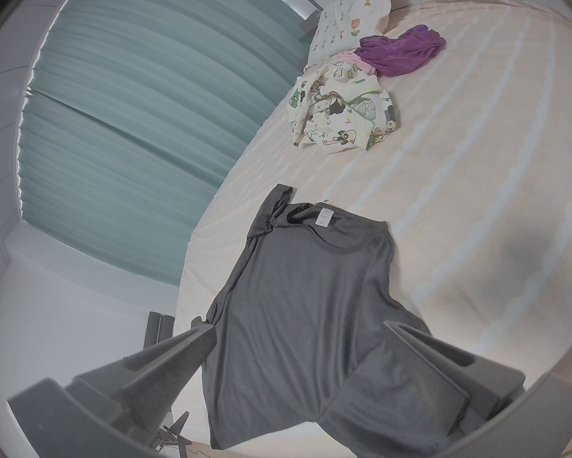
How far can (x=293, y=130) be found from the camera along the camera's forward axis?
441mm

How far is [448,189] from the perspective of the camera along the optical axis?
164 millimetres

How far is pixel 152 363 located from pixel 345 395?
0.207 meters

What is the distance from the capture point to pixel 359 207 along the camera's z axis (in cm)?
26.2

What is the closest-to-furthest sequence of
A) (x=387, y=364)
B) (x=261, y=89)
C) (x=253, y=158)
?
(x=387, y=364) < (x=253, y=158) < (x=261, y=89)

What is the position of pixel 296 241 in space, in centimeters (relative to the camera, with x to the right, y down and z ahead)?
(2.0, 2.4, 34.3)

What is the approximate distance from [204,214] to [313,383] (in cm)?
140.4

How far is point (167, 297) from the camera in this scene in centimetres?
216.7

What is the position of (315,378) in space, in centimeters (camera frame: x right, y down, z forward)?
(3.7, 18.9, 18.5)

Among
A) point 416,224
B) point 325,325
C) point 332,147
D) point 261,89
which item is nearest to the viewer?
point 416,224

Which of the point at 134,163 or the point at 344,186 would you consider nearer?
the point at 344,186

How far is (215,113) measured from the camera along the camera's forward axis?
1285mm

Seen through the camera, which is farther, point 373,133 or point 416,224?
point 373,133

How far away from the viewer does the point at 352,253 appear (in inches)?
9.33

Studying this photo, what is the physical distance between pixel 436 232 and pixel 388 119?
7.87 inches

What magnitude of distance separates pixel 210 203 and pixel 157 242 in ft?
3.673

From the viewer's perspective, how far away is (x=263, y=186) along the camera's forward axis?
0.596 metres

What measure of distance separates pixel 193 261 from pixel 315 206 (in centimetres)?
98.1

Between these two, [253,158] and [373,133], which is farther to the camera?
[253,158]

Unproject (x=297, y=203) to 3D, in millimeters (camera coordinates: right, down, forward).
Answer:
(26, -56, 396)

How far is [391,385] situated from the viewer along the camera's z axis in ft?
0.402

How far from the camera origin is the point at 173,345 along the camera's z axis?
0.062 meters

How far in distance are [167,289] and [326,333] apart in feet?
9.107
